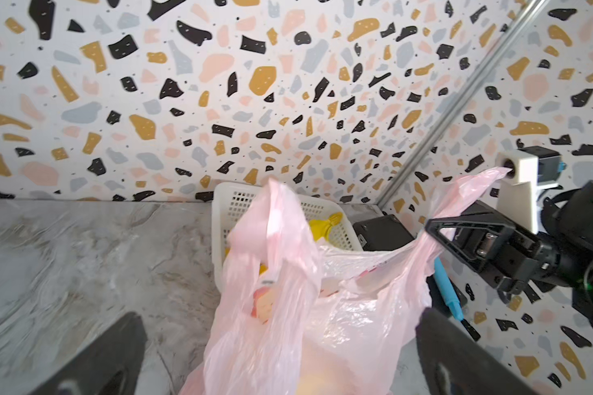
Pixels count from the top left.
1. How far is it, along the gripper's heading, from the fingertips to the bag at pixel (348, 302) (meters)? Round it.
0.15 m
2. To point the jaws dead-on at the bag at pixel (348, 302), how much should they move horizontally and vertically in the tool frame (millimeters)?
75 mm right, then 172 mm down
